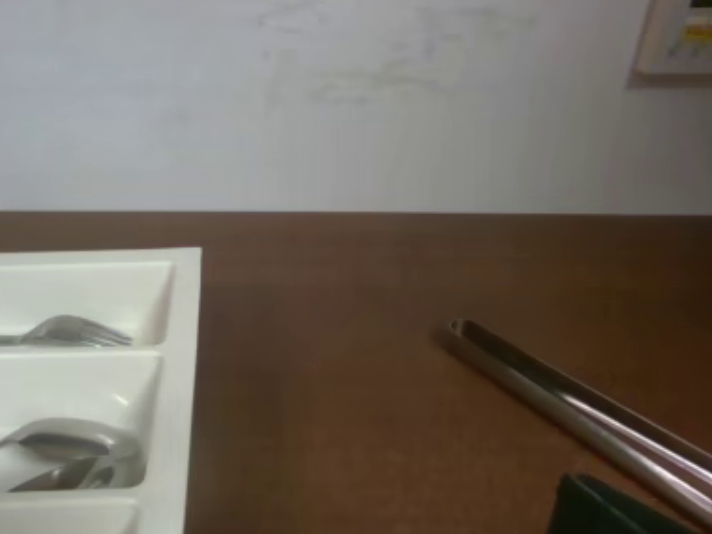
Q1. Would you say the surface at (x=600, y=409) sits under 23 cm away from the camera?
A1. No

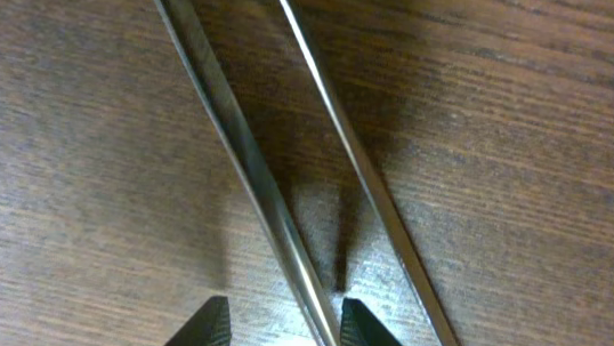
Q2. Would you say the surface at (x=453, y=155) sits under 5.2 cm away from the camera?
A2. No

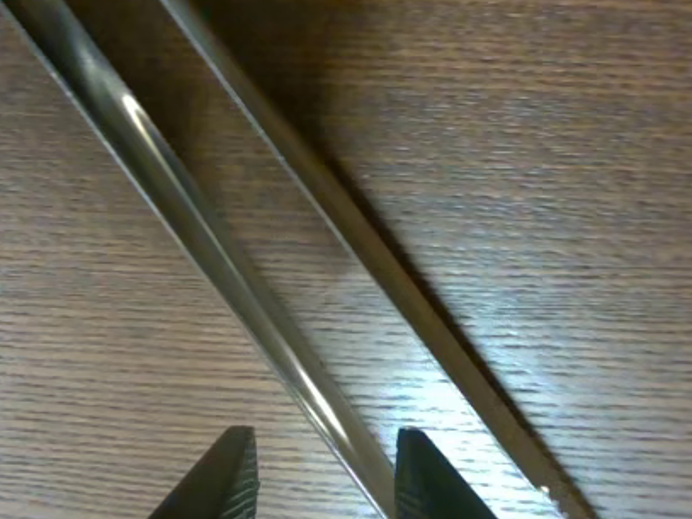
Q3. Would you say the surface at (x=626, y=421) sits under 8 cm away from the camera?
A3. No

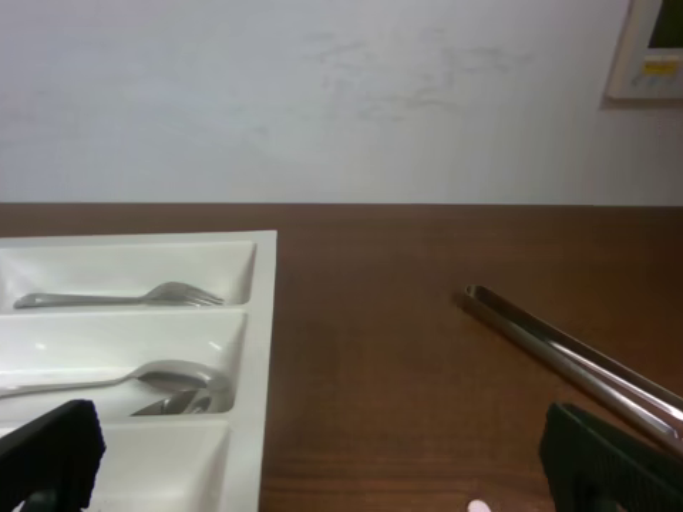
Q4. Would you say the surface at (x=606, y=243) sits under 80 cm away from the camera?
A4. Yes

